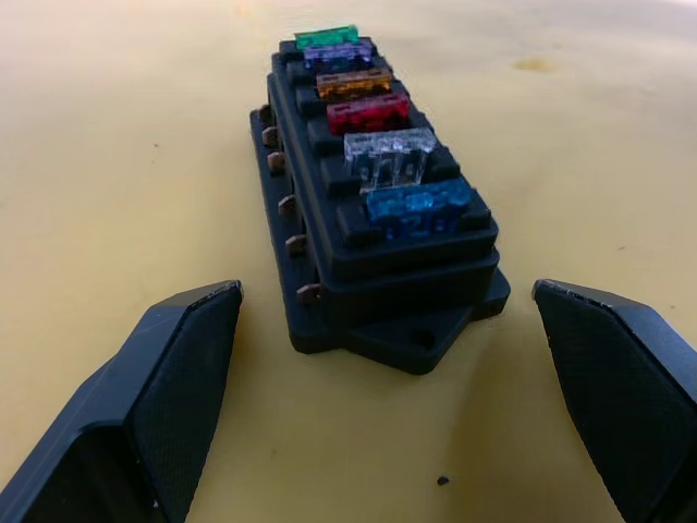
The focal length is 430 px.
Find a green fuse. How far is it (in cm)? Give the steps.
Pixel: (340, 35)
Endpoints: (295, 41), (358, 33)
Apparent size = √((358 − 295)² + (41 − 33)²) = 64 px
Physical size ≈ 2.1 cm
Distance = focal length × physical size ÷ apparent size = 430 × 2.1 ÷ 64 = 14.1 cm
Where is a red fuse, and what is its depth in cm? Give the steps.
Pixel: (381, 113)
Endpoints: (328, 119), (407, 110)
Apparent size = √((407 − 328)² + (119 − 110)²) = 80 px
Physical size ≈ 2.2 cm
Distance = focal length × physical size ÷ apparent size = 430 × 2.2 ÷ 80 = 11.8 cm
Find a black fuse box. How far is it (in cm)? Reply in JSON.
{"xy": [393, 302], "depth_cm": 9.2}
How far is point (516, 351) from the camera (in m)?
0.105
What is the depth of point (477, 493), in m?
0.082
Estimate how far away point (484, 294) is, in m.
0.097
